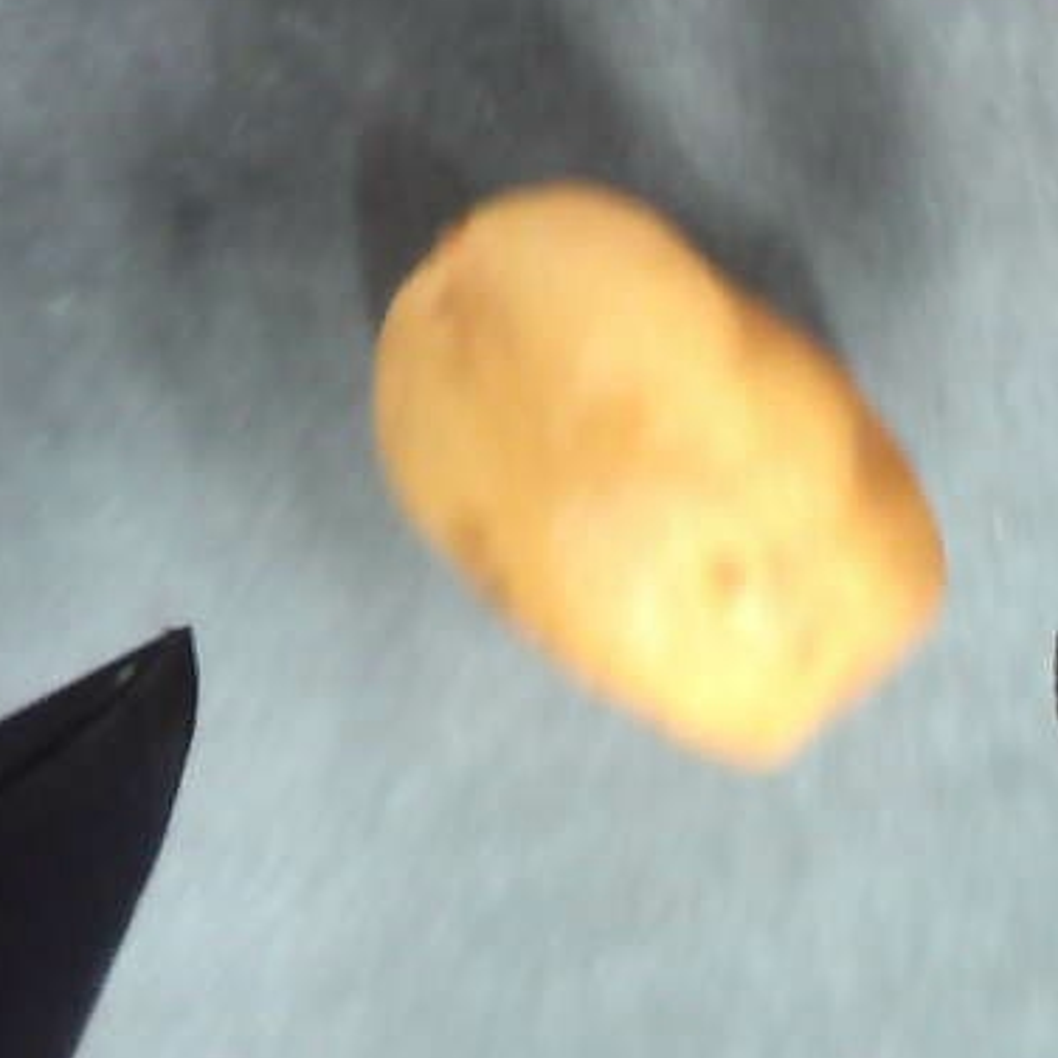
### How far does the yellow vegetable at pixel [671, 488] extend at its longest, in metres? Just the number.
0.090

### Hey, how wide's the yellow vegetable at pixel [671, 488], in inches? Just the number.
2.2

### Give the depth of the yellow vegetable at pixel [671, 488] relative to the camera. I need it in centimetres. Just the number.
17.0

